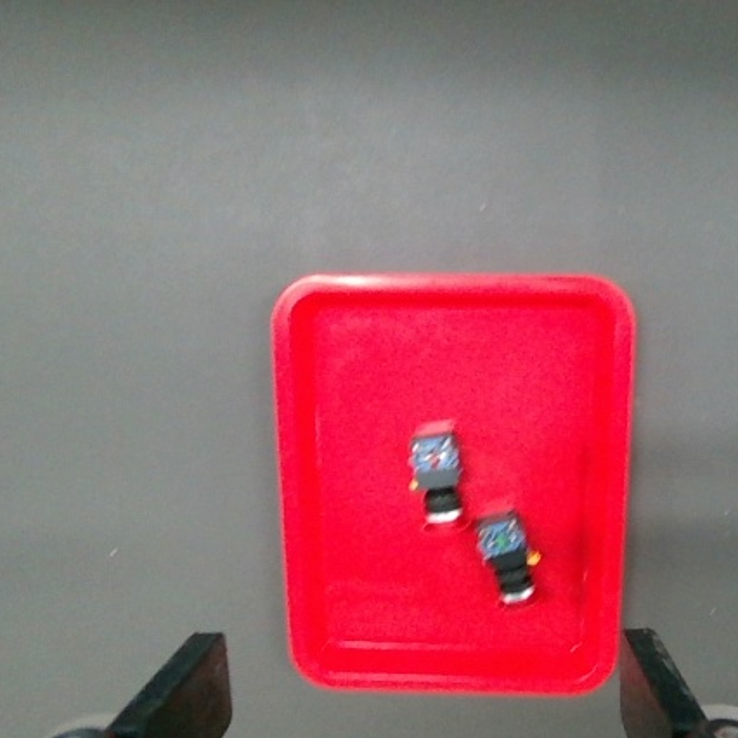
> lateral offset of the red tray located at [343, 607] from the gripper fingers?
Left by 3.8 inches.
> Tell me how much farther the gripper must advance to line up with the red tray located at [343, 607].
15.3 inches.
